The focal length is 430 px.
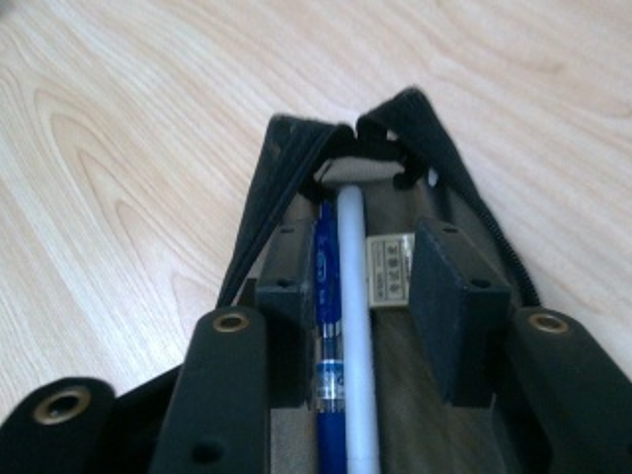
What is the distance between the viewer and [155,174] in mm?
243

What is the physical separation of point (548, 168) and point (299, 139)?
12.8 centimetres

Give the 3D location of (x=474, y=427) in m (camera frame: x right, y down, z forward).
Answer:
(0.063, 0.076, 0.170)

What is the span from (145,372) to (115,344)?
0.072 ft

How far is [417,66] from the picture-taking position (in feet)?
0.794

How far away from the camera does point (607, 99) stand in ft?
0.705

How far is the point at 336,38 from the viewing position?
260mm

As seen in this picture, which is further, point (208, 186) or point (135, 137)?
point (135, 137)

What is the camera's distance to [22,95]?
0.286 meters

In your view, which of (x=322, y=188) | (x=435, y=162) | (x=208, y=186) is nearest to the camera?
(x=435, y=162)

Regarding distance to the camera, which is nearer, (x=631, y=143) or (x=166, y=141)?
(x=631, y=143)

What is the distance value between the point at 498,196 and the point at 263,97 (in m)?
0.141

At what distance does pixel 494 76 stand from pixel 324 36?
0.337 feet

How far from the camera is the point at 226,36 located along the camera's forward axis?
0.275 metres

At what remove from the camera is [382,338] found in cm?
18.9

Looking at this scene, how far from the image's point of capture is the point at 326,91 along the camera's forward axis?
24.5 centimetres

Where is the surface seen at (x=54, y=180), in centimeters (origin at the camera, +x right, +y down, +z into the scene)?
(-15.4, -3.3, 25.4)
